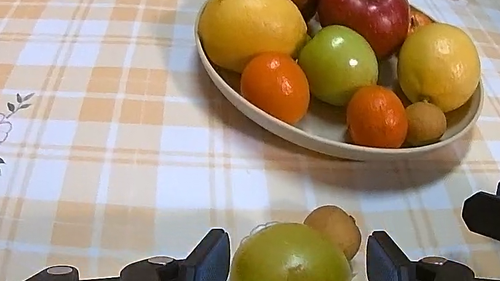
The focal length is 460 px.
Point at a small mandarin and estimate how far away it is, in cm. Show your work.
Position in the image: (272, 80)
Endpoints: (247, 65), (308, 102)
Size in pixels = sqrt((308 - 247)**2 + (102 - 65)**2) = 71 px
True size ~ 3.8 cm
Distance from the camera = focal length * true size / size in pixels = 460 * 3.8 / 71 = 24.6 cm
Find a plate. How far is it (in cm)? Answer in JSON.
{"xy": [317, 138], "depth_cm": 22.9}
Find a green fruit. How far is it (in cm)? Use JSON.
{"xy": [289, 274], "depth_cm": 15.1}
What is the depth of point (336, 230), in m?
0.194
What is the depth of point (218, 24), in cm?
25.1
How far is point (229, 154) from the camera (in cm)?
24.4
